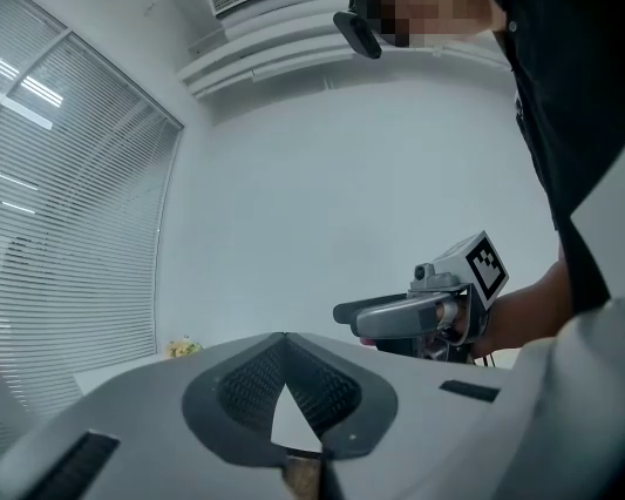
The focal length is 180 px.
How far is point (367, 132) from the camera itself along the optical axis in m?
1.129

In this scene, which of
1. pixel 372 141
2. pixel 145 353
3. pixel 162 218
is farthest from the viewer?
pixel 372 141

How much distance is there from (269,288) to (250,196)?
0.654 metres

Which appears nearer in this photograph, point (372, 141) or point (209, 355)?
point (209, 355)

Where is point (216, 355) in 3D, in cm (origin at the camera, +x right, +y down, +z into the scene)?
(-4.4, 5.1, 7.0)

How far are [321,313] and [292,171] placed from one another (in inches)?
37.39

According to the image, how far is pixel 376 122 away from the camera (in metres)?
1.131

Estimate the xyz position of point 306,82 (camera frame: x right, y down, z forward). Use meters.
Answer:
(-0.007, -1.576, 1.290)

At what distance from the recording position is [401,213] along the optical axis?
1028 millimetres

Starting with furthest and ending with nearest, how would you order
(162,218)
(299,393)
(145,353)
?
(162,218) → (145,353) → (299,393)

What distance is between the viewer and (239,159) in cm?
124.2

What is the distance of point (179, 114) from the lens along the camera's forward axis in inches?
38.14

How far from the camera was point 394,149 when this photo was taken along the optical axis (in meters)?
1.085

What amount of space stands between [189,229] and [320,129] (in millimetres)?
1268

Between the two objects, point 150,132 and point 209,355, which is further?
point 150,132

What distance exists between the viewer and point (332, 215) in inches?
42.58

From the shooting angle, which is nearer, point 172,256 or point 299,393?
point 299,393

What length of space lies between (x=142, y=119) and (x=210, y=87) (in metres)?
0.744

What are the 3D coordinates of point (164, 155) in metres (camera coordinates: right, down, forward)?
(-1.030, -0.678, 0.901)

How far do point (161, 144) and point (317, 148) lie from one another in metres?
1.130

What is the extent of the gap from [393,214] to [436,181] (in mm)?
406

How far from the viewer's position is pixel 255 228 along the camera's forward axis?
113.3 cm

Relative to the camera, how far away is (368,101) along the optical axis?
1168 mm
